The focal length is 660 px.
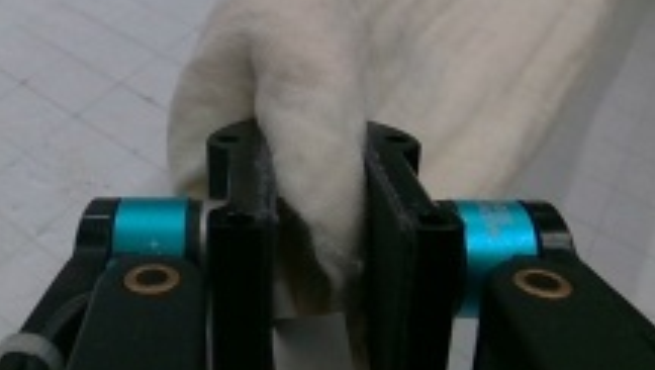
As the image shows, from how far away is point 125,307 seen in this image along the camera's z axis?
6.4 centimetres

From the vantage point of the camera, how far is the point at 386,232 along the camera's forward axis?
0.09 m

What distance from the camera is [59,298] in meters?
0.07

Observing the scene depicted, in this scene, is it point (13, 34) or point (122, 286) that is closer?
point (122, 286)

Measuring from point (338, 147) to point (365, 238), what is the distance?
13 mm

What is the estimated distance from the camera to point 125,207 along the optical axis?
8.4 centimetres

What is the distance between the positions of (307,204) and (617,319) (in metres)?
0.04

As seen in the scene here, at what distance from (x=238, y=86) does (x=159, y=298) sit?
0.150 feet

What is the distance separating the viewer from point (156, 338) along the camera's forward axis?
61mm

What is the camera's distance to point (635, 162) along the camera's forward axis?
0.22 m

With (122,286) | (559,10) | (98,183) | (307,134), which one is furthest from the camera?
(559,10)

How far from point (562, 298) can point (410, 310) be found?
1.7cm

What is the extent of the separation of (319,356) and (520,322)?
0.113 ft

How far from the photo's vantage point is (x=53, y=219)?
16.8cm

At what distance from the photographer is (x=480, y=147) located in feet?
0.48

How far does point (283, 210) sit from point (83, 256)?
0.091 feet

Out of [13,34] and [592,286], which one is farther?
[13,34]

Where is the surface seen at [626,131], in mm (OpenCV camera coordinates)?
(98, -18, 231)

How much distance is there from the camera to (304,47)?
0.314ft

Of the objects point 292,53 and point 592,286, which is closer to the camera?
point 592,286

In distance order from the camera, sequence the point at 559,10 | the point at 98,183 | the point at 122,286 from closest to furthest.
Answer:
the point at 122,286 → the point at 98,183 → the point at 559,10

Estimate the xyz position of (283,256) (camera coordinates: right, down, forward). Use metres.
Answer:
(-0.007, 0.010, 0.094)

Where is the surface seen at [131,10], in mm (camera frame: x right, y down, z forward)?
(-72, -64, 233)
